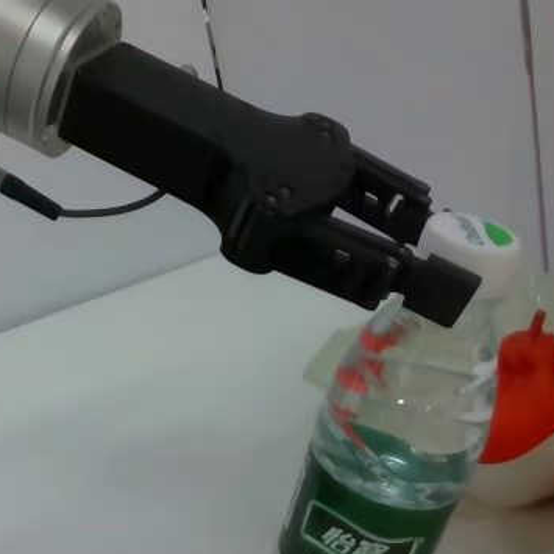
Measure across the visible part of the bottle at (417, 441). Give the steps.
Physical span ≈ 5.4 cm
Edge pixels: (327, 403), (474, 466)
Apparent span = √((474 − 327)² + (466 − 403)²) = 160 px
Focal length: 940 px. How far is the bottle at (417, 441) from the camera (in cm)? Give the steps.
Depth = focal length × physical span / apparent span = 940 × 5.4 / 160 = 31.7 cm
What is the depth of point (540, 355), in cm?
45.9
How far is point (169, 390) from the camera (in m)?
0.699
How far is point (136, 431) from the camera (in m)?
0.649
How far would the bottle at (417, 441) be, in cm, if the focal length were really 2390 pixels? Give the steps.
Depth = focal length × physical span / apparent span = 2390 × 5.4 / 160 = 80.7 cm
